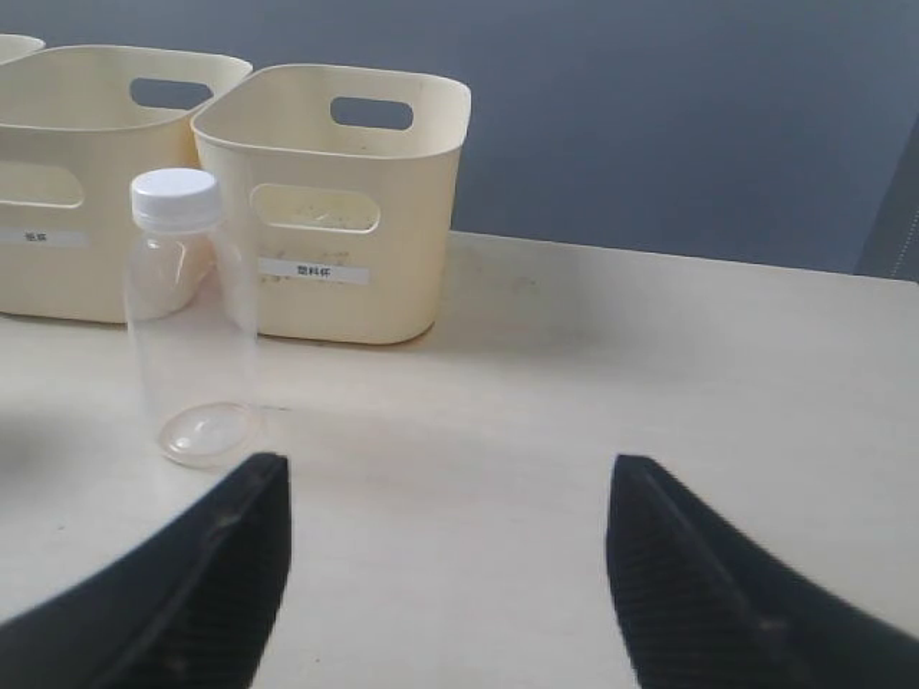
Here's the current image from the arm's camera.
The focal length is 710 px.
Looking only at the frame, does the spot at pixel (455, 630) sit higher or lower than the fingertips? Lower.
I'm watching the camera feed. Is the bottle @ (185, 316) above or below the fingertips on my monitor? Above.
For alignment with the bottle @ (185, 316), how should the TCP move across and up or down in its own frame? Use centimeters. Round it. Left 13 centimeters, down 5 centimeters.
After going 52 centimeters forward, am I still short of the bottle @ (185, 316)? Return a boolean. False
